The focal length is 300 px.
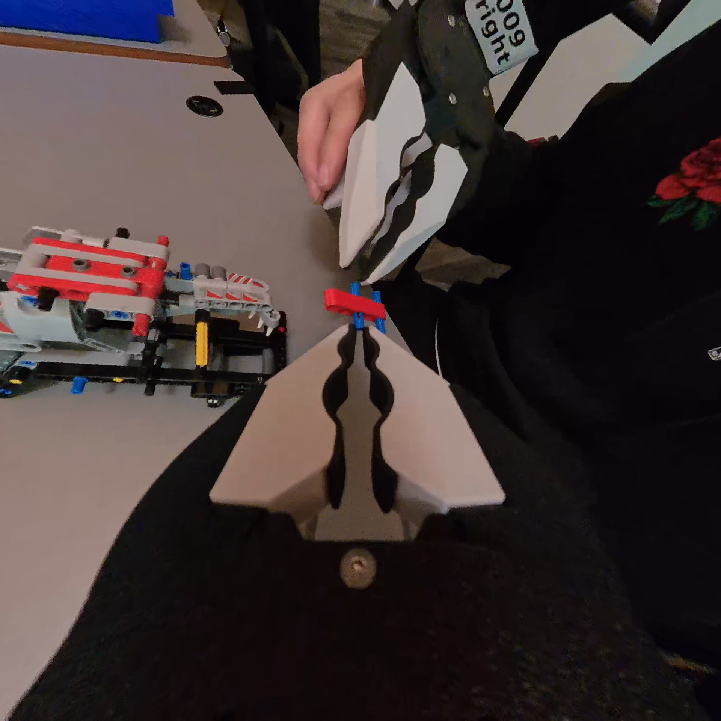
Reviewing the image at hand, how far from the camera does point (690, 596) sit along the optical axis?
19.1 cm

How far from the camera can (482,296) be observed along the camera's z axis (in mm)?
350

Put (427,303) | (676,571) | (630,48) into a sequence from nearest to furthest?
(676,571), (427,303), (630,48)

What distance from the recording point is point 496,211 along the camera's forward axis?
0.31 meters

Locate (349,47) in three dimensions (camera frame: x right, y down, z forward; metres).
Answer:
(-0.078, -2.277, 2.198)

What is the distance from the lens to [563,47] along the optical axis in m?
1.68

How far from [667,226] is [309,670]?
30.4 cm

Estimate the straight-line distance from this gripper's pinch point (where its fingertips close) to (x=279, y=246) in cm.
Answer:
17.0

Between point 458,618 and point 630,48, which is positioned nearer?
point 458,618

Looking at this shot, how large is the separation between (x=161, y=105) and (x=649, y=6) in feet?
1.83

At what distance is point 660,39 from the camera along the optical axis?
1.29 metres

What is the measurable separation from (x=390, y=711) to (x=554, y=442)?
0.26m

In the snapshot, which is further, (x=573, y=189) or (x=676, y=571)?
(x=573, y=189)

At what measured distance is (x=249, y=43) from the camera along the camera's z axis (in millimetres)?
727

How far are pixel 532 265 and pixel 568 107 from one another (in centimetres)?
220.9

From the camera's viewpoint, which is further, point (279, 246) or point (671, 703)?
point (279, 246)

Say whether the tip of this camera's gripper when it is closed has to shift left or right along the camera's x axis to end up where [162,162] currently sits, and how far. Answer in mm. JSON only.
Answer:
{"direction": "left", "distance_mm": 180}

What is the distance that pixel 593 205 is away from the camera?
0.25m

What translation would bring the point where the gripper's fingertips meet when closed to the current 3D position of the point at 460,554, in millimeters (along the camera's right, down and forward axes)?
(17, 48, -101)

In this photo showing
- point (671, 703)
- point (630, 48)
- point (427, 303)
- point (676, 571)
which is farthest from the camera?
point (630, 48)

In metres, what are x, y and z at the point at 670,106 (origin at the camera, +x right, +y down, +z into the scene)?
(0.223, -0.183, 0.218)

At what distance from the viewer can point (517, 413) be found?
25.9 cm

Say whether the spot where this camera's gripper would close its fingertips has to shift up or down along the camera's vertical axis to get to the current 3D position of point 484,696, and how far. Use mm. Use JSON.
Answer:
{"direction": "down", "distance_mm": 57}

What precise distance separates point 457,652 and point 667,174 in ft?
1.03

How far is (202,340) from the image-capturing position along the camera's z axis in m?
0.15

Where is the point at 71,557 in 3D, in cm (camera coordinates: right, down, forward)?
(-14.5, 9.9, 15.2)

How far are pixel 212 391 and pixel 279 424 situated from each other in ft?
0.39
